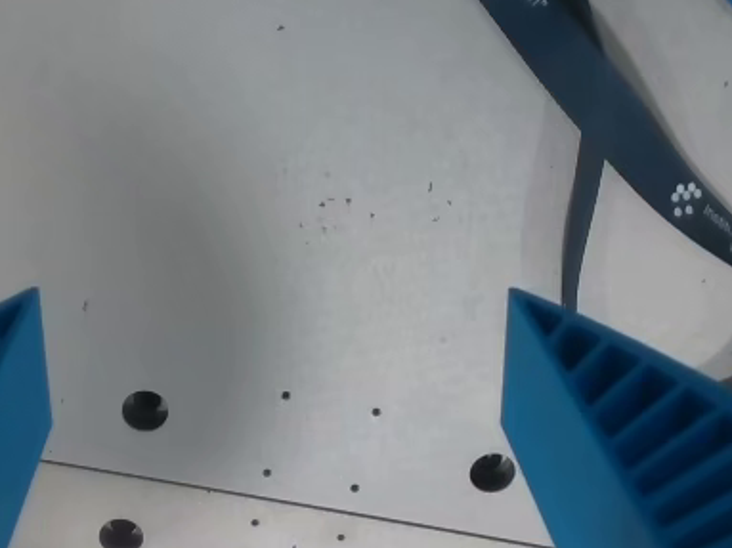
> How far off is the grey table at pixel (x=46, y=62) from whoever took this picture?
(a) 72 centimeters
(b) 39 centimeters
(b) 39 centimeters
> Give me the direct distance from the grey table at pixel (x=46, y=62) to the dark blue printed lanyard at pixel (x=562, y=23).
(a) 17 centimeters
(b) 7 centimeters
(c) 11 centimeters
(a) 17 centimeters
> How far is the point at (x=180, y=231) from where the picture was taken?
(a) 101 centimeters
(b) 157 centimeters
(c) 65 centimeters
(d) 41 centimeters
(d) 41 centimeters
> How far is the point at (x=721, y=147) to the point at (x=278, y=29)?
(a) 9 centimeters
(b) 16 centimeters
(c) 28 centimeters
(b) 16 centimeters
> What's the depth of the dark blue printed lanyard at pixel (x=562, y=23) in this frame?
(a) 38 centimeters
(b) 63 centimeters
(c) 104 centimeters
(a) 38 centimeters
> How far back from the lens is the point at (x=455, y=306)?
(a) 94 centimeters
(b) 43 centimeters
(b) 43 centimeters
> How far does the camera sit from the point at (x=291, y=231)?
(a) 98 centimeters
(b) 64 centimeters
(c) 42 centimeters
(c) 42 centimeters
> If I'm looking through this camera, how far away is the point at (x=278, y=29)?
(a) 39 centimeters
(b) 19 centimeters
(a) 39 centimeters
